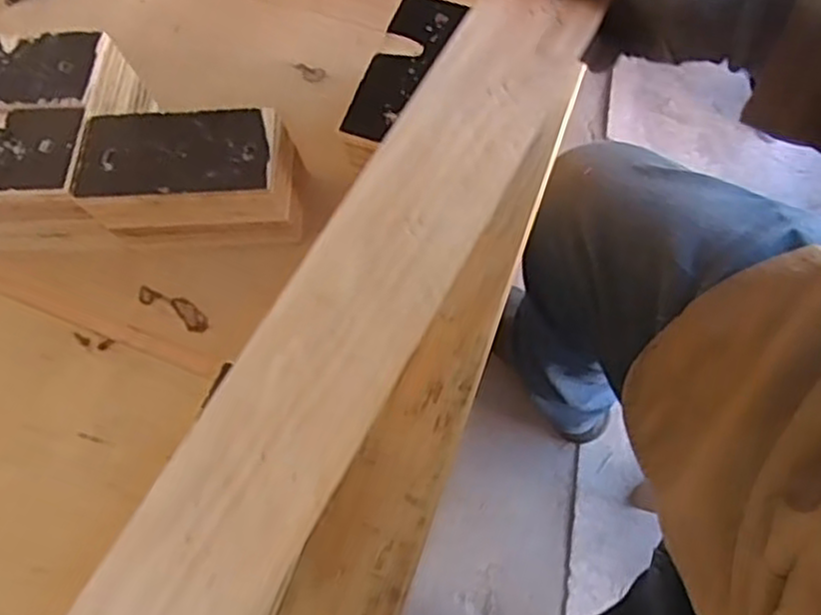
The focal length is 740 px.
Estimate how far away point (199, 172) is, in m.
0.455
